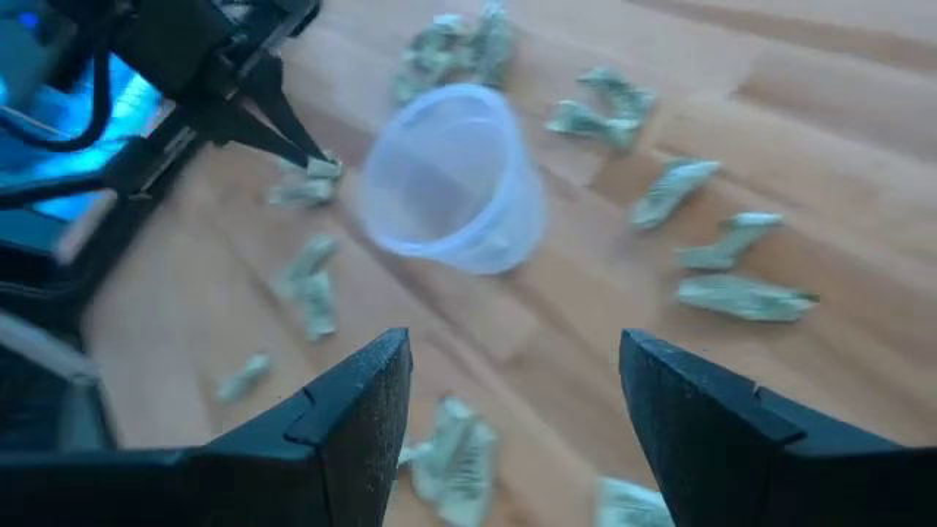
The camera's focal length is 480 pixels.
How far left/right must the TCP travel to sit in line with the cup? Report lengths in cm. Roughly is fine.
3 cm left.
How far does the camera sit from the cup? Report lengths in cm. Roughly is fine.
34 cm.
